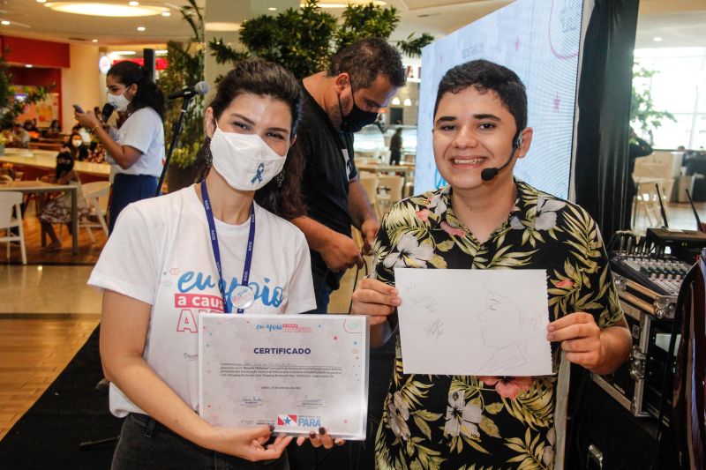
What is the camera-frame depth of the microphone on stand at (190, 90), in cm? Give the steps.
Edge pixels: (168, 99), (208, 84)
Actual span across the view ~ 18.5 cm
Apparent span = sqrt((208 - 168)**2 + (99 - 84)**2) = 43 px
Focal length ~ 630 px
Depth = focal length * actual span / apparent span = 630 * 18.5 / 43 = 271.0 cm
